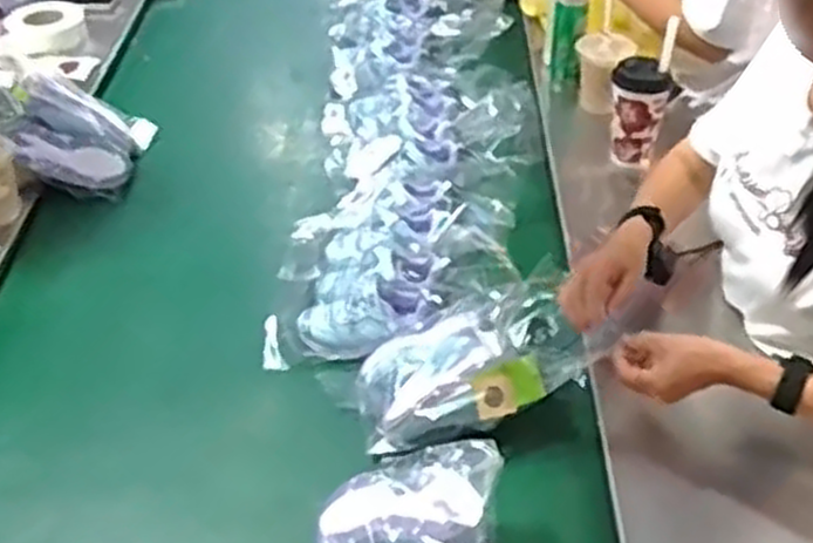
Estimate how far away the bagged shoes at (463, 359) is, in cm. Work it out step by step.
Endpoints: (370, 450), (596, 345)
Physical size ~ 29.3 cm
Apparent size = sqrt((596 - 370)**2 + (450 - 345)**2) = 249 px
Focal length ~ 930 px
Depth = focal length * physical size / apparent size = 930 * 29.3 / 249 = 109.4 cm
